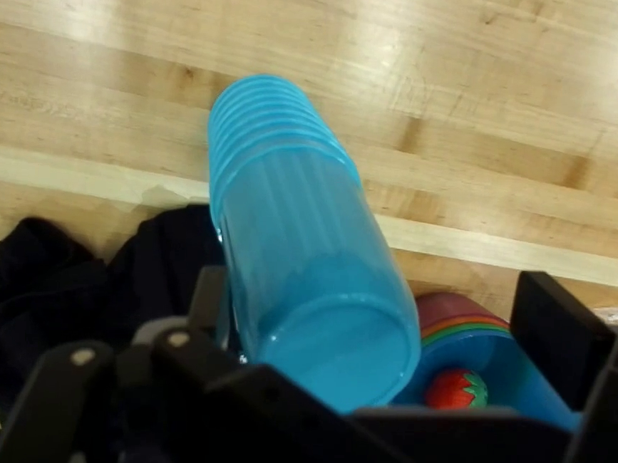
Measured from the camera, the farther of the toy strawberry at (456, 389) and the crumpled black cloth at (49, 297) is the toy strawberry.
Of the two, the surface at (348, 23) and the surface at (385, 199), the one nearest the camera is the surface at (348, 23).
In this image, the depth of the surface at (396, 204) is roughly 15.9 inches.
Seen from the camera, of the surface at (454, 411) and the surface at (477, 13) the further one is the surface at (477, 13).
